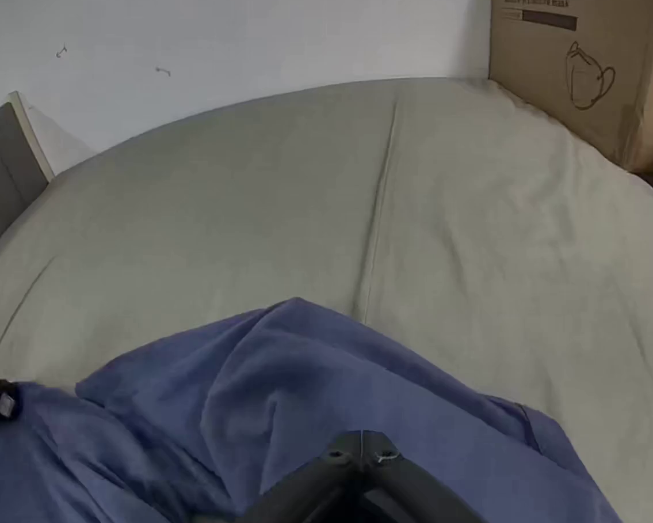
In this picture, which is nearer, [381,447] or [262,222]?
[381,447]

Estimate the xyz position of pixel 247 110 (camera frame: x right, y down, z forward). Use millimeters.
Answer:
(-201, -372, 749)

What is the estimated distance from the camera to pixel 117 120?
0.864 m

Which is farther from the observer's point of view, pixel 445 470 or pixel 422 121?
pixel 422 121

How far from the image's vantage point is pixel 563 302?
204mm

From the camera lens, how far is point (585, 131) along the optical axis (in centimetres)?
43.2

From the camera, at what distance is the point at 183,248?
333mm

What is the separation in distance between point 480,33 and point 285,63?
54.7 cm

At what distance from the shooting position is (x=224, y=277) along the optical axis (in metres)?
0.285

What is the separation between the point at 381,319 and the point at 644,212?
14.34 inches

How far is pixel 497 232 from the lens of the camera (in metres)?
0.272

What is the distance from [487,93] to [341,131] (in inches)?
16.24

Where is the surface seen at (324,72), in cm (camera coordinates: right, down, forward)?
(-1.8, -52.1, 81.6)

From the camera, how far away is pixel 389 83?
2.524ft

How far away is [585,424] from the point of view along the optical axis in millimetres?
136

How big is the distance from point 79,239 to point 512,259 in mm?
572

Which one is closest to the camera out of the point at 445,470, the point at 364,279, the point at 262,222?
the point at 445,470

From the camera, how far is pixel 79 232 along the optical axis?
0.443 m

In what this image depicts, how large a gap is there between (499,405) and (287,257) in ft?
0.678

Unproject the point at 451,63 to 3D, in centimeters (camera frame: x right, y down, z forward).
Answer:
(33.5, -57.3, 78.1)

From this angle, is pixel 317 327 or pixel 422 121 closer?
pixel 317 327

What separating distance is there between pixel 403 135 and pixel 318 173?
0.162 m

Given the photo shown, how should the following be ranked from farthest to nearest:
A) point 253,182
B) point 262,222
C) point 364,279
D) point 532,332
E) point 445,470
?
point 253,182 > point 262,222 > point 364,279 > point 532,332 > point 445,470
